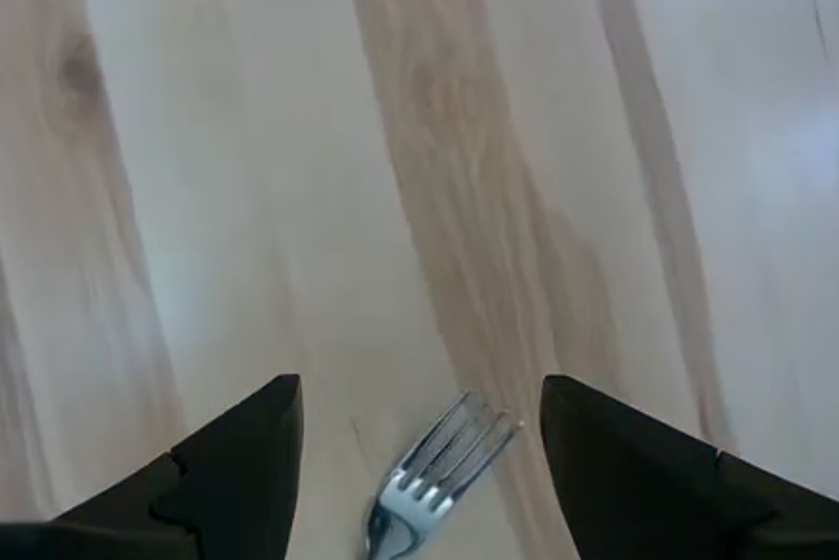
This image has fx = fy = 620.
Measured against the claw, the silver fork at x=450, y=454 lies right.
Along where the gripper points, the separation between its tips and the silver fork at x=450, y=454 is 8.4 centimetres.
